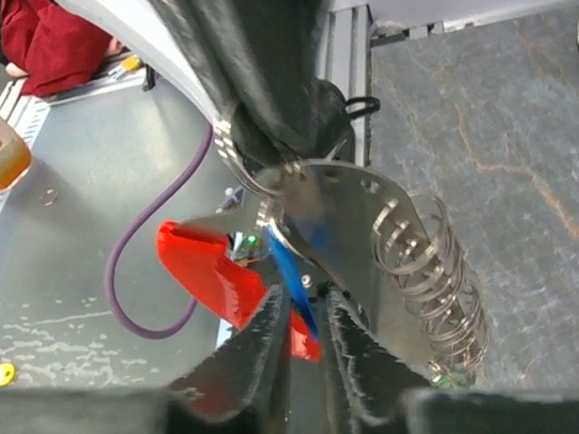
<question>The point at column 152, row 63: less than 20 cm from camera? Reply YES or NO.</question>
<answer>NO.</answer>
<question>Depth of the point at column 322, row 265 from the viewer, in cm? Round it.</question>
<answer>Approx. 14 cm.</answer>
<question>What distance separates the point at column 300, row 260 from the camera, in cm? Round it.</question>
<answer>Approx. 14 cm.</answer>
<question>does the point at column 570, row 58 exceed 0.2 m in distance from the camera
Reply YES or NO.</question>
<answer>YES.</answer>
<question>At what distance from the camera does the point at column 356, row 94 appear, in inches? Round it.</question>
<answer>Approx. 23 in.</answer>
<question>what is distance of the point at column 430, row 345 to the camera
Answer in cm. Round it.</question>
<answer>Approx. 16 cm.</answer>
